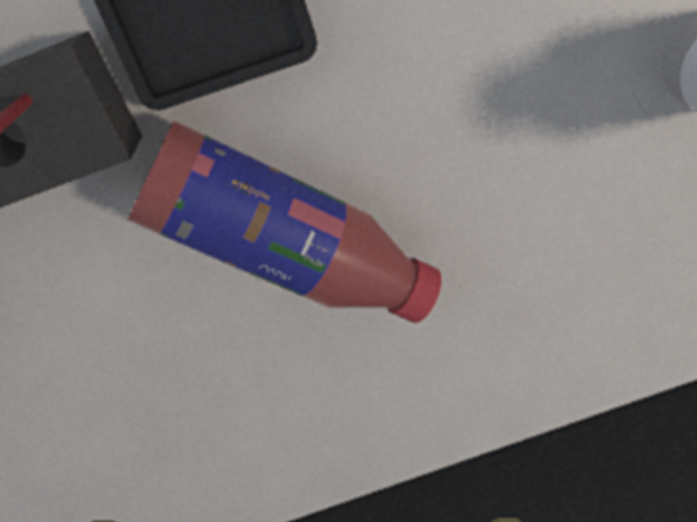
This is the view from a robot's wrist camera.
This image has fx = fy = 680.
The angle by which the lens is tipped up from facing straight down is 31°.
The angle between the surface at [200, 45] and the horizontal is 0°.
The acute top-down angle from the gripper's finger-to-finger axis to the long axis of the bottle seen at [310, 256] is 28°.
